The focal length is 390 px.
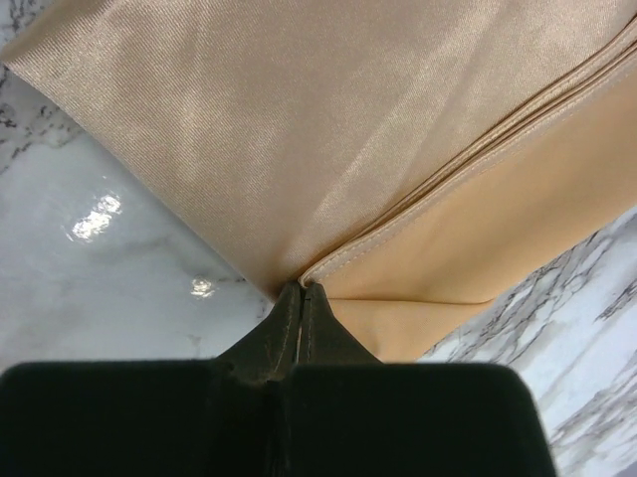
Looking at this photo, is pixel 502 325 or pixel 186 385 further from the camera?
pixel 502 325

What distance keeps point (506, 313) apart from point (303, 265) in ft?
0.401

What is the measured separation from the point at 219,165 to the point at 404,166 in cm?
7.1

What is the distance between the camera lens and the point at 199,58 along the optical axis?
0.107 meters

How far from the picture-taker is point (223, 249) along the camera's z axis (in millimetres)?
136

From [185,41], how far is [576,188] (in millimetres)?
190

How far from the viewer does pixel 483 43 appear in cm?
13.6

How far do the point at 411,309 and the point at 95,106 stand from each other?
15.4 cm

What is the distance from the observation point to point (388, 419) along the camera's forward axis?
31 millimetres

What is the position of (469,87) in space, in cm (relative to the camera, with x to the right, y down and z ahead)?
(5.5, -5.7, 14.4)

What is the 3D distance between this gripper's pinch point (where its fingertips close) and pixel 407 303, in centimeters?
6.5

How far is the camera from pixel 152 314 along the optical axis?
13.9 cm

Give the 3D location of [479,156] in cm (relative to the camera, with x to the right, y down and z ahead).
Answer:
(6.6, -3.5, 16.2)

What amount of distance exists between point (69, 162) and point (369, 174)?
0.322 feet

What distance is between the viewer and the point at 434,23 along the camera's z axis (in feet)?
0.405

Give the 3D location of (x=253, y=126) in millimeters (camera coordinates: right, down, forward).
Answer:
(-22, -36, 124)

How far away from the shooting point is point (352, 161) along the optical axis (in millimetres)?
144

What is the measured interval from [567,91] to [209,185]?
0.151 metres

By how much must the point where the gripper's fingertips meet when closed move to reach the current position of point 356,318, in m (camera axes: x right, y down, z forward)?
(0.023, 0.017, 0.034)

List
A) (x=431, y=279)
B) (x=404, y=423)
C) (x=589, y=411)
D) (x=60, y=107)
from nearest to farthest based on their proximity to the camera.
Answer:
(x=404, y=423) < (x=60, y=107) < (x=431, y=279) < (x=589, y=411)

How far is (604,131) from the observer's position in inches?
7.22

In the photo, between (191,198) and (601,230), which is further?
(601,230)

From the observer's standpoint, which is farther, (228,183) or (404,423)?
(228,183)

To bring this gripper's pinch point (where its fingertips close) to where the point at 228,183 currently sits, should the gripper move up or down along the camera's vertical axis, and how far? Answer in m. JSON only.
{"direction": "up", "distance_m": 0.039}

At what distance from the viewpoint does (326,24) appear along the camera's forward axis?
0.113 m

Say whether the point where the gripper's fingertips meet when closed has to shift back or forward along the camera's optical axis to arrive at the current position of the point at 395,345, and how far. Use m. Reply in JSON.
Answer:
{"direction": "forward", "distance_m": 0.047}

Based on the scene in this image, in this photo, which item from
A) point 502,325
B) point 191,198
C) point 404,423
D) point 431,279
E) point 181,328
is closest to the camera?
point 404,423
